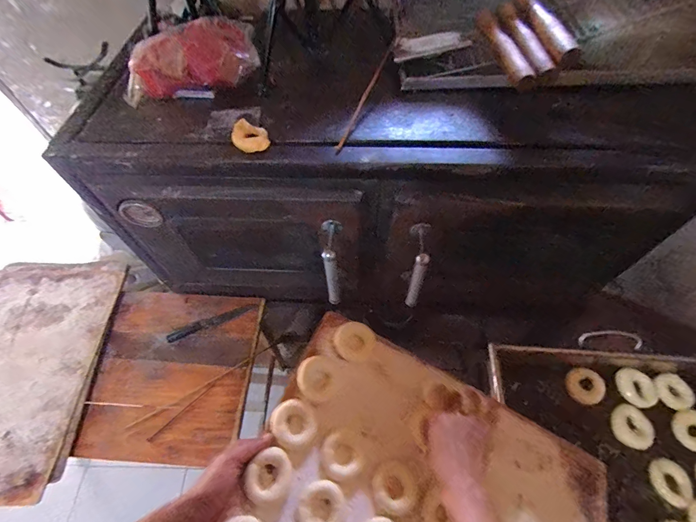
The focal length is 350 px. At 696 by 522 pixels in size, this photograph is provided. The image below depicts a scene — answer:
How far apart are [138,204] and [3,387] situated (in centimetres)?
65.3

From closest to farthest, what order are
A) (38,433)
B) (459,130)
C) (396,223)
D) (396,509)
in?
(396,509), (459,130), (396,223), (38,433)

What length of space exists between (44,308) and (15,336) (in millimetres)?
89

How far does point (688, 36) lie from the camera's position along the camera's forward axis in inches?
26.29

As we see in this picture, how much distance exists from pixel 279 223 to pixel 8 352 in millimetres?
809

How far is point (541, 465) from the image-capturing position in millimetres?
628

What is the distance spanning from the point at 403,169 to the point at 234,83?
1.289 feet

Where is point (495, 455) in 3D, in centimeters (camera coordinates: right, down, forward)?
(25.8, 34.1, 61.4)

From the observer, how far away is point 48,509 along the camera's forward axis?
1.294 meters

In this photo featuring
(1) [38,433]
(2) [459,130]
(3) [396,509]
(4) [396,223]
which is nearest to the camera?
(3) [396,509]

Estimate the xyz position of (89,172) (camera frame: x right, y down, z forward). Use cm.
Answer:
(-45.8, -15.6, 61.8)

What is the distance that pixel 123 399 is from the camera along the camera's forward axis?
2.885ft

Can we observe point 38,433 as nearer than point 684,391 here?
No

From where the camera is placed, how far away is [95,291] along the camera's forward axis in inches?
38.82

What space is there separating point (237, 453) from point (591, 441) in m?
0.686

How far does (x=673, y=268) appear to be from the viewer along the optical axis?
903 mm

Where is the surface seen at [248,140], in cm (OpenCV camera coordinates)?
(-16.9, -20.3, 59.1)

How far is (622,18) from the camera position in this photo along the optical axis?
0.645m

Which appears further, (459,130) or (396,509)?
(459,130)

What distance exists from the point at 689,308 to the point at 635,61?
0.615 metres

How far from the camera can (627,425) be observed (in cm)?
69.9

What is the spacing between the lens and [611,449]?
69.1cm

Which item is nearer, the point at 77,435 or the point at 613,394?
the point at 613,394
